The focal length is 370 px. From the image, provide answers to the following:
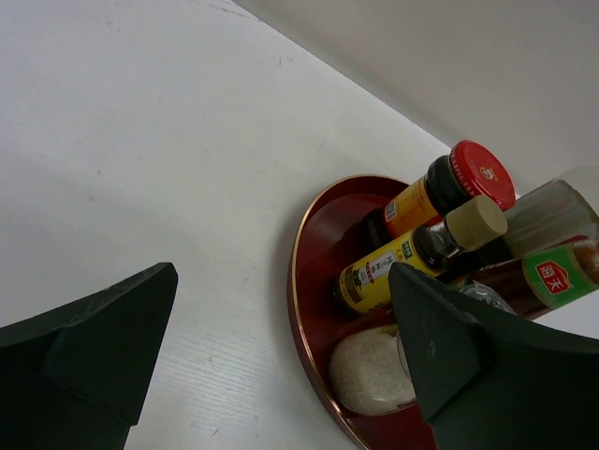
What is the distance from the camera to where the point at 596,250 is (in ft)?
0.765

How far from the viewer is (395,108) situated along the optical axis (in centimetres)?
59.3

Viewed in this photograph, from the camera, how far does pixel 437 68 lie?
1.762 feet

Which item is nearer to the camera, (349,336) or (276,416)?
(276,416)

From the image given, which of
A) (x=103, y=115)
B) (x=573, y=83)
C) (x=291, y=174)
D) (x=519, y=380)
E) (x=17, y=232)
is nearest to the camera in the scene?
(x=519, y=380)

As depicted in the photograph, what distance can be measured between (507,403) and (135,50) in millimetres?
407

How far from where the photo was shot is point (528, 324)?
0.082 m

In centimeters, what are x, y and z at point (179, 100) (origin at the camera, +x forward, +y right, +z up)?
(35.2, -11.0, 12.5)

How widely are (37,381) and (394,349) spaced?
0.797 ft

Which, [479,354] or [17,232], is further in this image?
[17,232]

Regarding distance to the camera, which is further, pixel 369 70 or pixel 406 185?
pixel 369 70

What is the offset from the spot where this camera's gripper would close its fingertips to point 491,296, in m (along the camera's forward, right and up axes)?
(0.067, 0.124, -0.023)

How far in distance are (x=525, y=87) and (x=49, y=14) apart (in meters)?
0.596

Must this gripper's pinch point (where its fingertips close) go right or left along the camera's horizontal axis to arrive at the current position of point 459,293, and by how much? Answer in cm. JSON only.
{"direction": "right", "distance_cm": 5.2}

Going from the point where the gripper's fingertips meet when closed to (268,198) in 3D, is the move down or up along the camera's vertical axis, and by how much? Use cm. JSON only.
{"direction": "up", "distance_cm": 4.7}

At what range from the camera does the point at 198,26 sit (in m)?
0.422

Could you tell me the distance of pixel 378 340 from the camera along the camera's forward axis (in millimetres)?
278

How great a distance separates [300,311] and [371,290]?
0.061m

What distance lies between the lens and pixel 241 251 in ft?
1.006

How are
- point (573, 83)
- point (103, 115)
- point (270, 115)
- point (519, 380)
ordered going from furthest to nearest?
point (573, 83) → point (270, 115) → point (103, 115) → point (519, 380)

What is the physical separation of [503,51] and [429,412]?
0.551 meters

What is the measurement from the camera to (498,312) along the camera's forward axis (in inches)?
3.54

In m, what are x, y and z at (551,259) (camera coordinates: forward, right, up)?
(0.250, 0.179, -0.020)

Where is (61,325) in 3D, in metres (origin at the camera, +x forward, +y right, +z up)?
(0.083, -0.053, -0.022)

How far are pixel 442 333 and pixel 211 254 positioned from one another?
22.2 cm

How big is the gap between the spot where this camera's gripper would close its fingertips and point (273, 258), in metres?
0.171

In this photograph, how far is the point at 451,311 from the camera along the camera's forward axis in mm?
91
